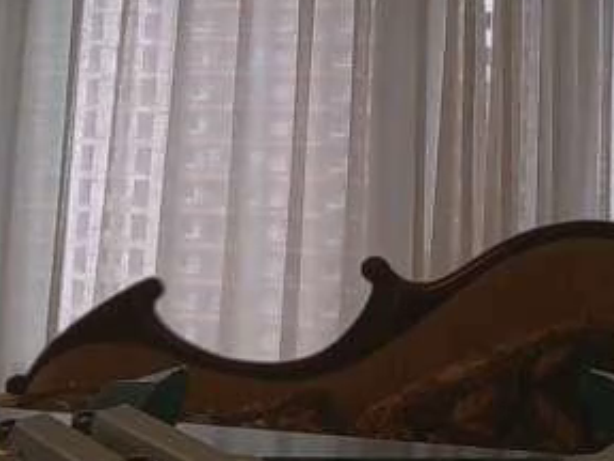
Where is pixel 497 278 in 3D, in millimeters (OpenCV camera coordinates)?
(436, 108, 1893)

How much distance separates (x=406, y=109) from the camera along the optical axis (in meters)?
2.57

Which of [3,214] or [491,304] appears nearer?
[491,304]

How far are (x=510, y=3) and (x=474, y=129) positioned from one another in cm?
41.8

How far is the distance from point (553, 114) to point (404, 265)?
653 millimetres

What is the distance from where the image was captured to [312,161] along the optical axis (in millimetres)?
2612

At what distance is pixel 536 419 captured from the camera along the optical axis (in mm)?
1595

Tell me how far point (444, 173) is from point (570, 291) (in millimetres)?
799

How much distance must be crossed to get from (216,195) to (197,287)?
0.967 ft

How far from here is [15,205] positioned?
278.2 centimetres

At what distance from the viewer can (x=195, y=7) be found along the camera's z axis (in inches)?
106.75

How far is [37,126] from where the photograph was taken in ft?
9.15

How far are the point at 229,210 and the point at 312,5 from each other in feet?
2.31

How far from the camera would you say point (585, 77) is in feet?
8.23

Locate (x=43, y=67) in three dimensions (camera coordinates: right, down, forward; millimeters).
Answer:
(-874, -546, 2796)

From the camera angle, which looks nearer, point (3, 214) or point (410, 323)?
point (410, 323)

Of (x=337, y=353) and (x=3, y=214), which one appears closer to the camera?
(x=337, y=353)

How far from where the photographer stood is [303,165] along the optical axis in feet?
8.58

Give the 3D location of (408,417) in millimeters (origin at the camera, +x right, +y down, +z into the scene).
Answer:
(202, 367, 1659)

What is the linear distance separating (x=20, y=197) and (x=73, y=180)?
0.642ft

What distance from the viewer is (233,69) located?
2677 mm
